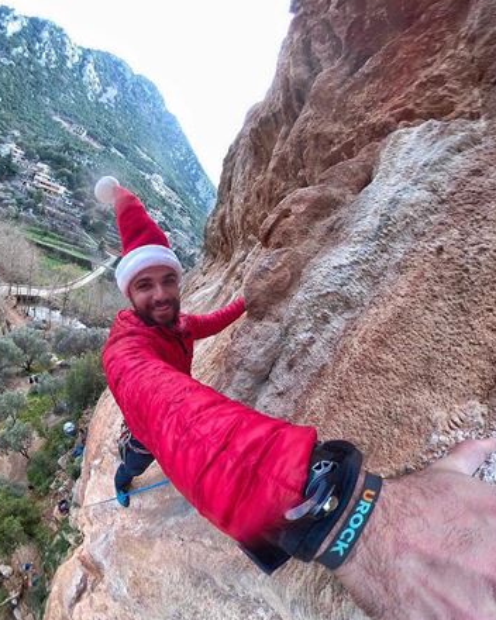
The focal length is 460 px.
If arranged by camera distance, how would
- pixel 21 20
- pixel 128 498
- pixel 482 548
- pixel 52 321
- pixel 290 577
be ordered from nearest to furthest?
pixel 482 548 < pixel 290 577 < pixel 128 498 < pixel 52 321 < pixel 21 20

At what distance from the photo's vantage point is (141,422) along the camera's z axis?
1.50 metres

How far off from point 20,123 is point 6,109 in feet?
7.53

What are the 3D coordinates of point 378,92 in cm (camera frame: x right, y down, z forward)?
(85, -139, 311)

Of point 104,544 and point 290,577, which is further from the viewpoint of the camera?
point 104,544

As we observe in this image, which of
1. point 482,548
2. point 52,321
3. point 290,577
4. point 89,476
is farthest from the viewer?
point 52,321

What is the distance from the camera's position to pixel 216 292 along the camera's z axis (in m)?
5.05

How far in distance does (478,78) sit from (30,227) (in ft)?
141

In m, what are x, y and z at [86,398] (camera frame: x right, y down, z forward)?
(-4.47, 2.50, 12.98)

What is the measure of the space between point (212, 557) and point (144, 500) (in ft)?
3.66

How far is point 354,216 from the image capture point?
105 inches

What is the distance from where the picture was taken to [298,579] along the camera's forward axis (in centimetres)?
192

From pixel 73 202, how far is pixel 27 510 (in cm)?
4326

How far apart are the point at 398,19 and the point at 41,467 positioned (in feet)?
37.0

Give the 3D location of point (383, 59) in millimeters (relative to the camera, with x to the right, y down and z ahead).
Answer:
(893, -1606, 3159)

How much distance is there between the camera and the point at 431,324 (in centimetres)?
202

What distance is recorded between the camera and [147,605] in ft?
9.08

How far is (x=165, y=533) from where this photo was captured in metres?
2.79

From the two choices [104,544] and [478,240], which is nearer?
[478,240]

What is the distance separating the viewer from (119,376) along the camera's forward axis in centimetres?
173

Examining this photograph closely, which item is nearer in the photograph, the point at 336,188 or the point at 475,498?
the point at 475,498

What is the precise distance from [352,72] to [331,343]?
2.18m

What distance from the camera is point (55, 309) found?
91.6 feet
